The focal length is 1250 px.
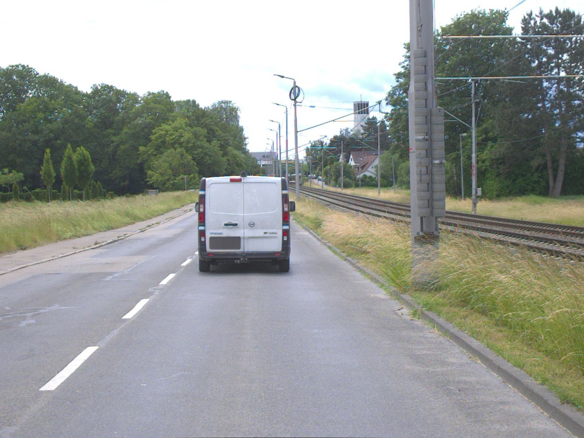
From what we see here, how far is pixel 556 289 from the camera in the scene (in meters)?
9.82

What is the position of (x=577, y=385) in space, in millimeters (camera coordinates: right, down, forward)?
(2193, 1277, 9653)

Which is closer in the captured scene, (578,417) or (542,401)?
(578,417)

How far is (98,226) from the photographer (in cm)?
5280

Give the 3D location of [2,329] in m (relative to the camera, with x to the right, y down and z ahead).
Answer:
(-3.58, 1.36, 15.43)

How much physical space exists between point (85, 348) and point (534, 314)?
15.2 ft

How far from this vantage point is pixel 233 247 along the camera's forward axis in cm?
2399

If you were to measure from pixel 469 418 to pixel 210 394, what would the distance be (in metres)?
2.20

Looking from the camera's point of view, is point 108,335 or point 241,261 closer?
point 108,335

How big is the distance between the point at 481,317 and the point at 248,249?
31.5 feet

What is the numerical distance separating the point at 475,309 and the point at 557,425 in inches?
276

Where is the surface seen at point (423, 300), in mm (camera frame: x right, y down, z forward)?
(1852, 1147, 17634)

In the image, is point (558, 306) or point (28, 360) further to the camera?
point (28, 360)

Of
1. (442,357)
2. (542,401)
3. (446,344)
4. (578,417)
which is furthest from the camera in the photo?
(446,344)

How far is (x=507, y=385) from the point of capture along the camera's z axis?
34.0ft

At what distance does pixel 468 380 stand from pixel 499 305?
9.45 ft

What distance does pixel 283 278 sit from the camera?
24.6 metres

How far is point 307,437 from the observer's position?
8.19m

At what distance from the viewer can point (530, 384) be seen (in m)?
9.93

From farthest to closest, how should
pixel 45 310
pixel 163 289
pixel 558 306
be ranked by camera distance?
1. pixel 163 289
2. pixel 45 310
3. pixel 558 306

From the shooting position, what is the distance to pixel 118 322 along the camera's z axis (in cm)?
1589

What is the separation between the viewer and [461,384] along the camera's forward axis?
10.5 m

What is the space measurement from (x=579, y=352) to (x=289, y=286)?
482 inches
